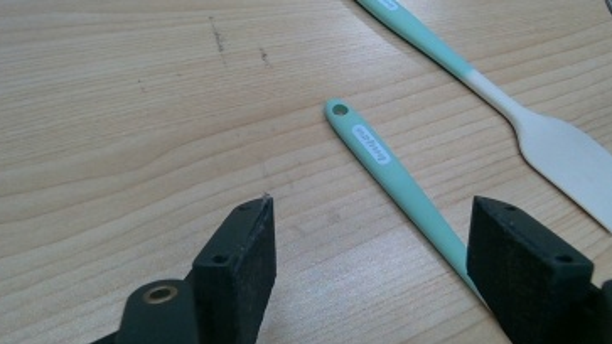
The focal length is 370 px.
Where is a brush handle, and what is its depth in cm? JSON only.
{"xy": [371, 152], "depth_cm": 16.5}
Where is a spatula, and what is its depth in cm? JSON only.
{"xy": [563, 154], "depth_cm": 18.4}
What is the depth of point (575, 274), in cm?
6.8
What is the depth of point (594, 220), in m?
0.170
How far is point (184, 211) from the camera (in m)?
0.152
